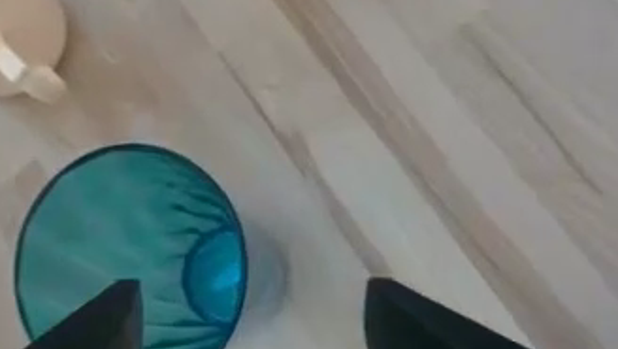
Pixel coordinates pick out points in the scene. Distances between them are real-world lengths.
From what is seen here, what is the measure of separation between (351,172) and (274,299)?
85 mm

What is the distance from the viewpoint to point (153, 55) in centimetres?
39.2

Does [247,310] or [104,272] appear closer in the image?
[104,272]

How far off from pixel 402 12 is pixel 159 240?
193 millimetres

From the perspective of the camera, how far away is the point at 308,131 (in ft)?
1.207

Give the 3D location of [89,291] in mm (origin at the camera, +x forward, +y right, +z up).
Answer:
(241, -91, -48)

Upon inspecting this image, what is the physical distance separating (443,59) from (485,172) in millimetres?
68

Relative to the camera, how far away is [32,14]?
0.353 meters

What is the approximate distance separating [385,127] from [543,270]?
11.1 centimetres

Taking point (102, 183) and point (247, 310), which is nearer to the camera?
point (102, 183)

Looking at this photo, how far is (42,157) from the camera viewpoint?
1.284 ft

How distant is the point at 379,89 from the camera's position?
1.202ft

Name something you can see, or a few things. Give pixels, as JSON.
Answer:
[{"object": "tall teal tumbler", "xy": [132, 265]}]

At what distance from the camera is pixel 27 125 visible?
397mm

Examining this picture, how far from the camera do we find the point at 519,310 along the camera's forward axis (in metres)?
0.333

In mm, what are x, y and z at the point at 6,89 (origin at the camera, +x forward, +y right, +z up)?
(380, -200, 57)

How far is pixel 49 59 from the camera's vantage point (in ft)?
1.263

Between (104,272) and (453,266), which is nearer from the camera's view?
(104,272)
